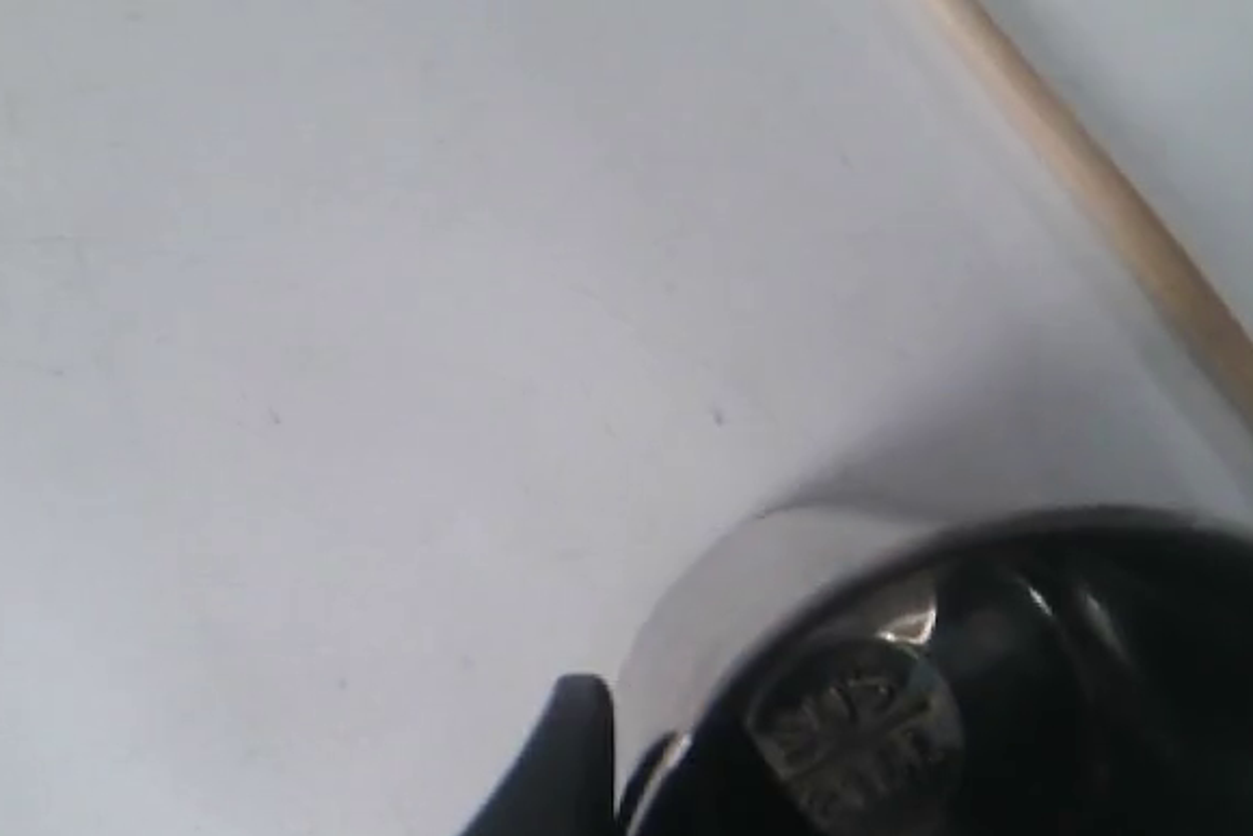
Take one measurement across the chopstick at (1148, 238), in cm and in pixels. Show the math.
Actual size: about 1.0 cm
Edge pixels: (1121, 260), (1165, 225)
Size in the image = sqrt((1165 - 1121)^2 + (260 - 225)^2) = 56 px
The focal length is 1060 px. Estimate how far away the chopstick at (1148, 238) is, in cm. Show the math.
Depth = focal length * actual size / size in the image = 1060 * 1.0 / 56 = 18.9 cm
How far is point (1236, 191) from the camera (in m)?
0.184
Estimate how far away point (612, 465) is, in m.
0.165
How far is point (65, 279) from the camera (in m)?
0.153
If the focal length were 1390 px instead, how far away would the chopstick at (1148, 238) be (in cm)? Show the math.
Depth = focal length * actual size / size in the image = 1390 * 1.0 / 56 = 24.8 cm
